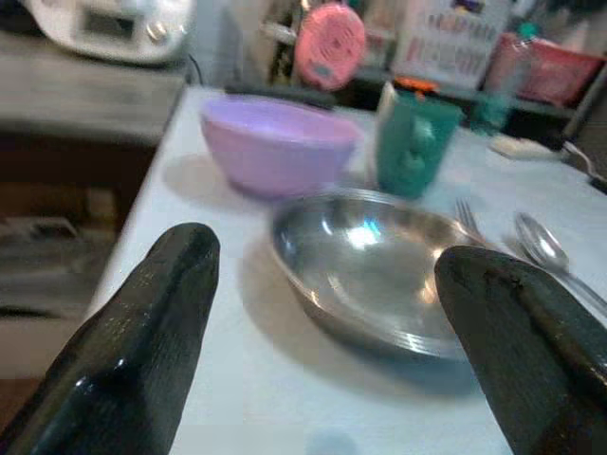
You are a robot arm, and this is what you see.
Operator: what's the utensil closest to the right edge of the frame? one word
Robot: Spoon
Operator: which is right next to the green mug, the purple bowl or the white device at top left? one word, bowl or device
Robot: Bowl
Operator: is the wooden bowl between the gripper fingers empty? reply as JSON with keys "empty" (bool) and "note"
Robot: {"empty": true, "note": "the bowl between the fingers is shiny metal, not wooden"}
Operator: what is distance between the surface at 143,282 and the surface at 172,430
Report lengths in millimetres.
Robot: I'd say 29 millimetres.
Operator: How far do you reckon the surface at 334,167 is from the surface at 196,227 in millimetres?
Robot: ~220 millimetres
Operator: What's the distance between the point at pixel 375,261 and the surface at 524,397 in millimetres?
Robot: I get 200 millimetres.
